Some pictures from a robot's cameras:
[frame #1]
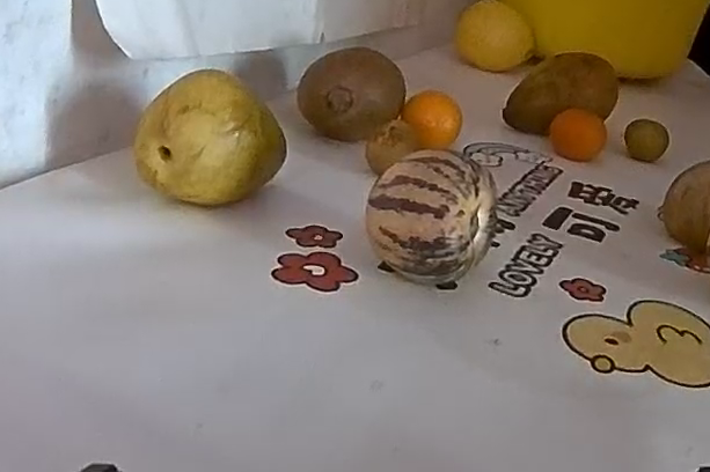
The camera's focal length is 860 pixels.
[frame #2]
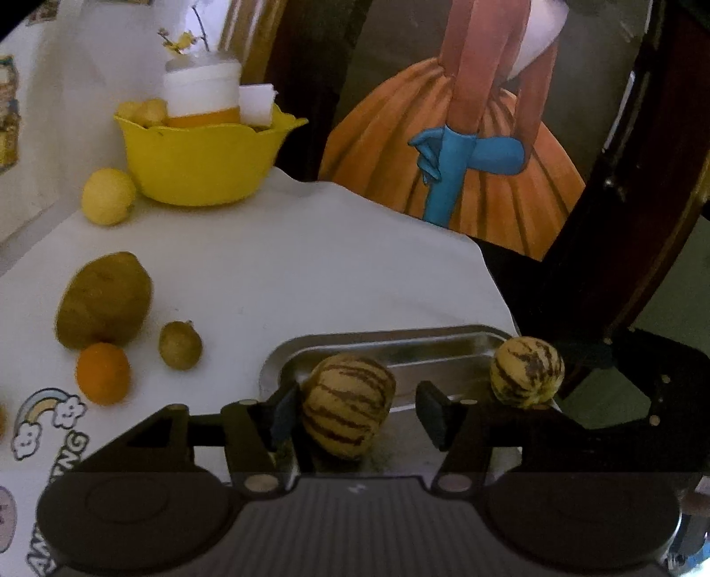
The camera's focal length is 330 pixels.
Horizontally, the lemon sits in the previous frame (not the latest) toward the right.
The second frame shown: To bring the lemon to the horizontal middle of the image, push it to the right.
